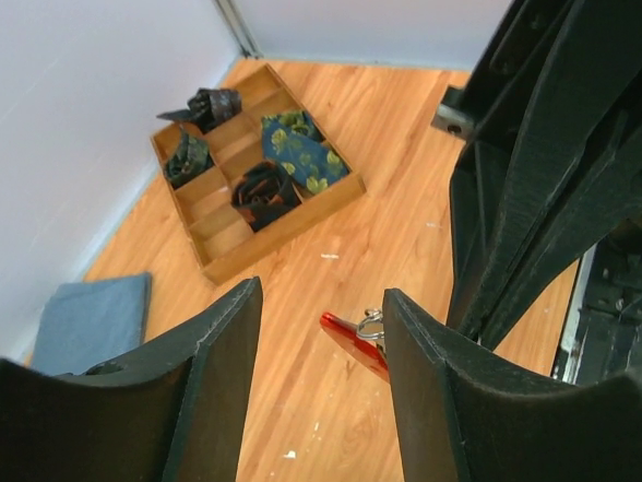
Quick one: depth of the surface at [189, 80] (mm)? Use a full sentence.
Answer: The camera sees the surface at [189, 80] at a depth of 852 mm.
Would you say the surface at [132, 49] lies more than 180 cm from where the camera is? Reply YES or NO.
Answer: NO.
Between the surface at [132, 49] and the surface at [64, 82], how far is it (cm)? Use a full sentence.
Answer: distance from the surface at [64, 82] to the surface at [132, 49] is roughly 13.6 cm
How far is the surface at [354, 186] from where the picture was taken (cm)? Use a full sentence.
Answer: From the lens, the surface at [354, 186] is about 60.9 cm away.
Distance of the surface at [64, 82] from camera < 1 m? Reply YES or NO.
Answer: YES.
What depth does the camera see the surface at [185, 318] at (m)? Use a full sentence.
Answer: Relative to the camera, the surface at [185, 318] sits at a depth of 0.619 m.
